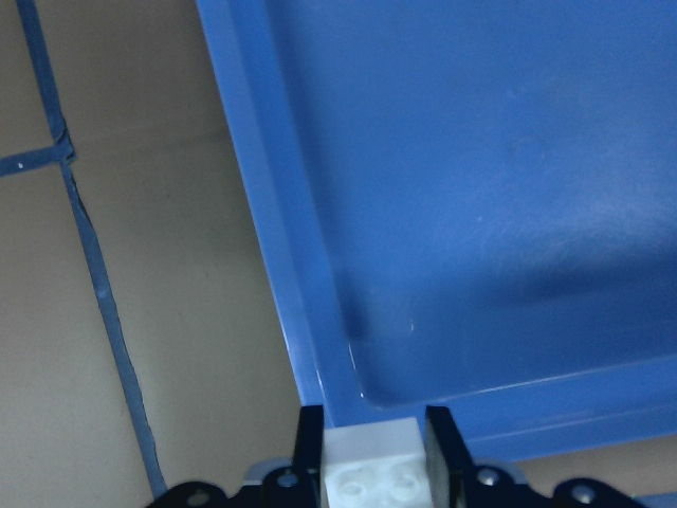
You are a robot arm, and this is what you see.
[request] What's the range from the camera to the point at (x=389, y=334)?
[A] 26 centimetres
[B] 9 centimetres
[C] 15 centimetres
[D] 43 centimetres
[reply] [A] 26 centimetres
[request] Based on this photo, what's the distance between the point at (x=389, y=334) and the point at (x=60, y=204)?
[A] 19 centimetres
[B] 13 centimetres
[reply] [A] 19 centimetres
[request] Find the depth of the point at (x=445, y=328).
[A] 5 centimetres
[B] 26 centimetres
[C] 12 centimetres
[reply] [B] 26 centimetres
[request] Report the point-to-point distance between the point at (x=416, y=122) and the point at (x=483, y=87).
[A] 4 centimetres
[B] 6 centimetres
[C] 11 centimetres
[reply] [A] 4 centimetres
